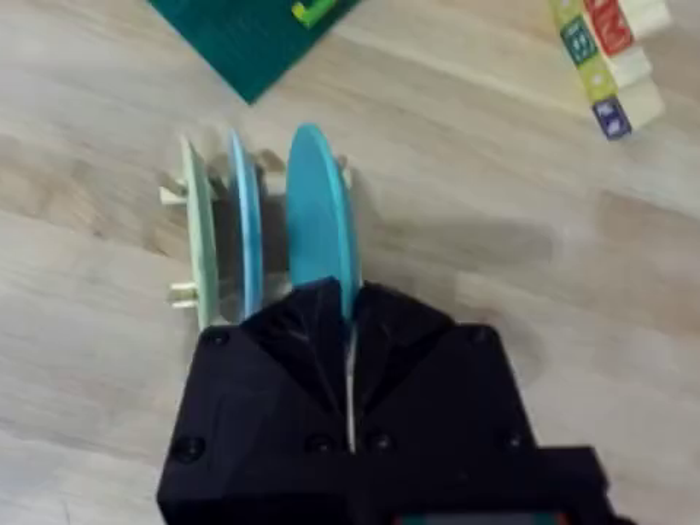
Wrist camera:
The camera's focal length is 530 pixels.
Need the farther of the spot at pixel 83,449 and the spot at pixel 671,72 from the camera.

the spot at pixel 671,72

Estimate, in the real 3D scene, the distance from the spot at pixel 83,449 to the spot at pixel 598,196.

approximately 40.7 centimeters

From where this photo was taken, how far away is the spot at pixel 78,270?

approximately 35.3 centimeters

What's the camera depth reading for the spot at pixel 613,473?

approximately 40.4 centimeters

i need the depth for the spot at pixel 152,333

approximately 36.0 centimeters

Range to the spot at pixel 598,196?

approximately 40.3 centimeters

